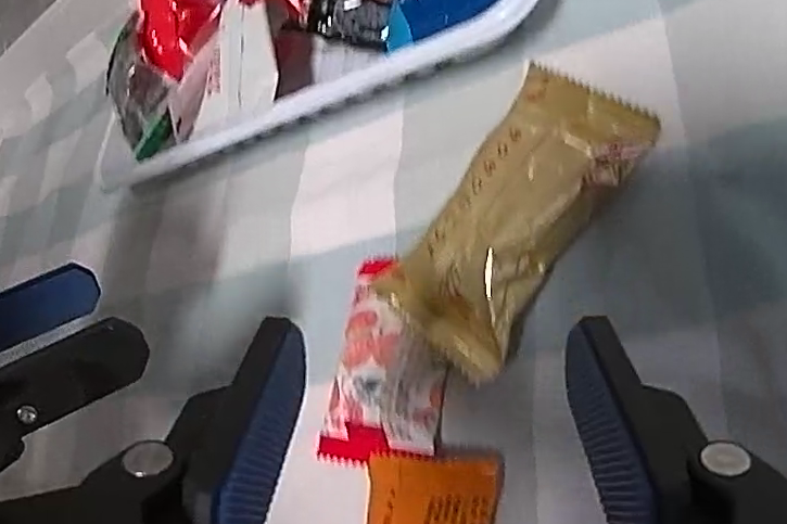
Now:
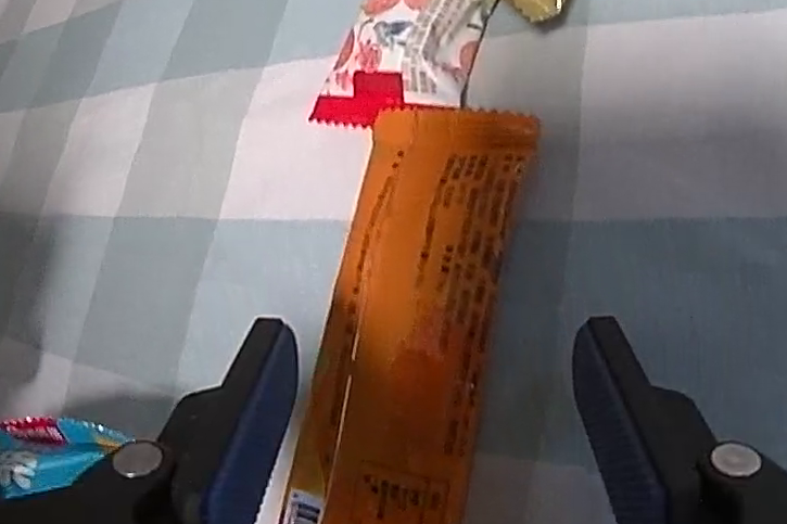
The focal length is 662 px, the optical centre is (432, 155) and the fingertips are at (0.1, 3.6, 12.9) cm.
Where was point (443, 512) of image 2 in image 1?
out of view
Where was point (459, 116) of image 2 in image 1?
[433, 464]
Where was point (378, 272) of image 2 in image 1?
out of view
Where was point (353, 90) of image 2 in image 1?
[347, 433]
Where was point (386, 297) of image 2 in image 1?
out of view
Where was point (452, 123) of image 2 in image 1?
[428, 471]
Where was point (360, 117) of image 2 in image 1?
[357, 455]
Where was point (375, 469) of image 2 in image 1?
out of view
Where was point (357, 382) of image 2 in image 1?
out of view
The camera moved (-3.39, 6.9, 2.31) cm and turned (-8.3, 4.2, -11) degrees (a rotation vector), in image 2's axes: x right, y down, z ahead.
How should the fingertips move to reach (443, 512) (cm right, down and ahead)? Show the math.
Match in image 1: out of view, so can't triangulate
Depth ≈ 12.6 cm
Right of the camera ≈ 0.2 cm
Down from the camera ≈ 7.6 cm
Offset = (right, down, depth) − fingertips = (0.2, 7.6, 12.6) − (0.1, 3.6, 12.9) = (0.1, 4.0, -0.3) cm
Is that point where the fingertips would close? no
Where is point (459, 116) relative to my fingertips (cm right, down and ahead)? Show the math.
Match in image 1: (433, 464)
Lens distortion: too large to triangulate
Depth ≈ 16.0 cm
Right of the camera = (x − centre x) × depth / focal length = (459 − 432) × 16.0 / 662 = 0.7 cm
Down from the camera = (y − centre y) × depth / focal length = (116 − 155) × 16.0 / 662 = -0.9 cm
Offset = (right, down, depth) − fingertips = (0.7, -0.9, 16.0) − (0.1, 3.6, 12.9) = (0.6, -4.5, 3.1) cm
Is that point where the fingertips would close? no
